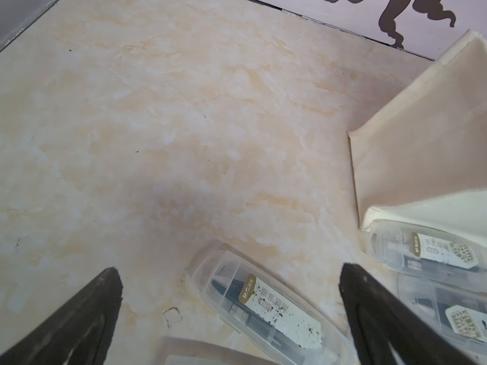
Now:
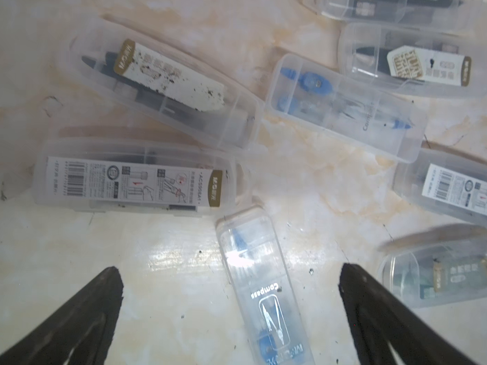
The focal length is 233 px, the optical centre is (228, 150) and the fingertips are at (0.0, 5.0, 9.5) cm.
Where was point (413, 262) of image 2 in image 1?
out of view
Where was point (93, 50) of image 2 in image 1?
[220, 276]
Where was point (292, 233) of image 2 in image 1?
out of view
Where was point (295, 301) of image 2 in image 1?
out of view
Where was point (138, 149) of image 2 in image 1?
out of view
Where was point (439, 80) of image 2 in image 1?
out of view
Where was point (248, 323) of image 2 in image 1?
out of view
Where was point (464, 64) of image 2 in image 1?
out of view
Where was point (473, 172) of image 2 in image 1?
out of view
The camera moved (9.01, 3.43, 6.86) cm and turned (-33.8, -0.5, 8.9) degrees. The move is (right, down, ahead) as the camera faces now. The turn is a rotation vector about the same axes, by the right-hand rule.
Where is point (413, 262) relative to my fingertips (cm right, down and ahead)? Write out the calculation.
In image 1: out of view, so can't triangulate
Depth by eye: about 18.4 cm
Right of the camera: about 14.7 cm
Down from the camera: about 8.4 cm
Offset = (right, down, depth) - fingertips = (14.7, 8.4, 18.4) - (0.0, 5.0, 9.5) = (14.7, 3.4, 8.9) cm
Between the fingers? no
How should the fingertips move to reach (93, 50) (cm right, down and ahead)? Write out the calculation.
In image 1: (220, 276)
Lens distortion: small
Without the rotation = (220, 276) rotated by (33.8, 0.5, -8.9) degrees = (230, 128)
Shift in x = 230 - 93 = 137 px
Pixels from centre = 230 - 228 = 2 px
Depth = (focal length * move right - pixels from centre * move ahead) / shift = (233 * 9.01 - 2 * 6.86) / 137 = (2099.33 - 13.72) / 137 = 2085.61 / 137 = 15.2 cm
Right of the camera: about -8.8 cm
Down from the camera: about -6.2 cm
Offset = (right, down, depth) - fingertips = (-8.8, -6.2, 15.2) - (0.0, 5.0, 9.5) = (-8.8, -11.2, 5.7) cm
Between the fingers? no
